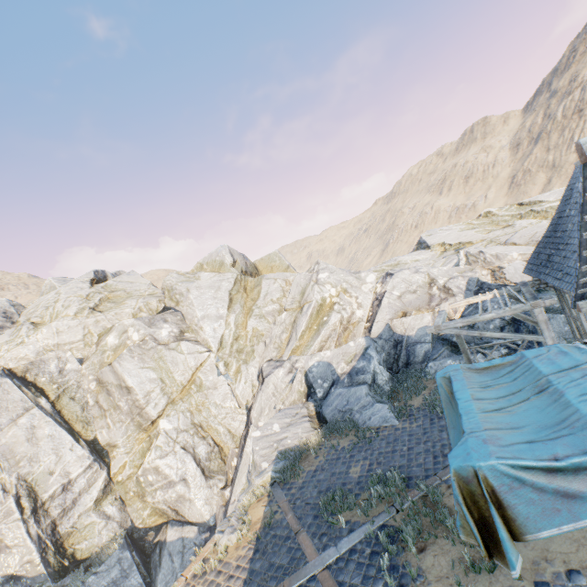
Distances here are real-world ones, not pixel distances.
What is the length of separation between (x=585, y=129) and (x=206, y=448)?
251 feet

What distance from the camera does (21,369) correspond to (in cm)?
2086

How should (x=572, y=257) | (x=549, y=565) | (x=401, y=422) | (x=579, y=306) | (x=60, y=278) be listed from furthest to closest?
(x=60, y=278), (x=401, y=422), (x=572, y=257), (x=579, y=306), (x=549, y=565)

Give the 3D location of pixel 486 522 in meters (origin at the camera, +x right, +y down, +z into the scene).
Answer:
(2.58, 3.05, 3.92)

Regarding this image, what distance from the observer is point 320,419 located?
13.6 m

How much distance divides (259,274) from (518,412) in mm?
26931

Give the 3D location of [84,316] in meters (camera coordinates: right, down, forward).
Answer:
(-16.55, 1.86, 23.28)

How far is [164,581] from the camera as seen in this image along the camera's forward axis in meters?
15.5

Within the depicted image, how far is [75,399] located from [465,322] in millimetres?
24799

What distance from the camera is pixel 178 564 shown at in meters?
15.9

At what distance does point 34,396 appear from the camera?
19.7m

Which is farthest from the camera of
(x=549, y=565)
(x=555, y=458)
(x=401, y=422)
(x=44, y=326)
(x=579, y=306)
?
(x=44, y=326)

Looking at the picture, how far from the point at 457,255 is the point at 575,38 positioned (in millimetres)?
95415

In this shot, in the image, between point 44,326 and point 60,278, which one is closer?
point 44,326

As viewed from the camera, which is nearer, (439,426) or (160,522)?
(439,426)

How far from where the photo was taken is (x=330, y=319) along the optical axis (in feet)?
59.8

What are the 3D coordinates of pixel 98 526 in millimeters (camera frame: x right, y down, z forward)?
(-11580, 13868, 17438)

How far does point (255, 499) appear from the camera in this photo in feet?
32.3

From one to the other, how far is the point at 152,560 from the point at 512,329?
22591mm

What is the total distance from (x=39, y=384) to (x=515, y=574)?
88.2ft

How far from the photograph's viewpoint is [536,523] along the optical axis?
358cm

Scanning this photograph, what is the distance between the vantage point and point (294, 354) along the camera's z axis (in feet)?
61.1

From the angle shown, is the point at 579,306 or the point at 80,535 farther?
the point at 80,535
